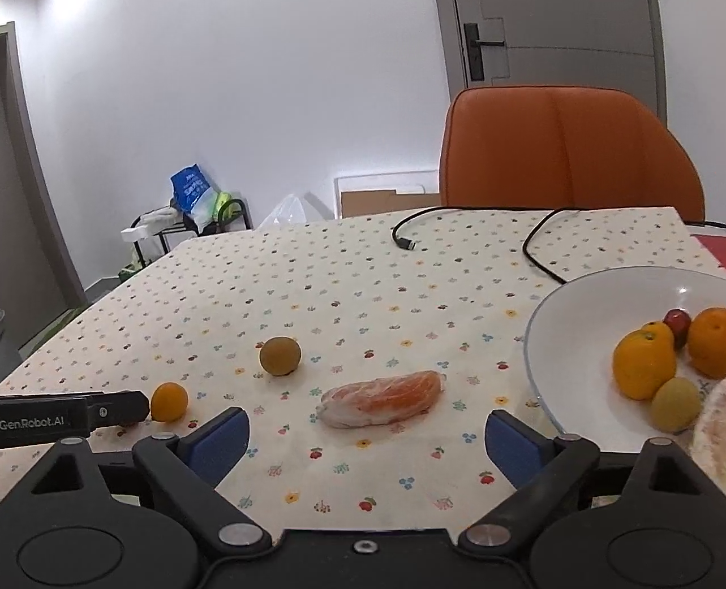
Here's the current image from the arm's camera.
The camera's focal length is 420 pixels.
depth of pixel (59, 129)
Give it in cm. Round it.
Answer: 204
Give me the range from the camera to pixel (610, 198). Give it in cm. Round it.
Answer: 60
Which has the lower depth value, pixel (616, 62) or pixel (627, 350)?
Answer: pixel (627, 350)
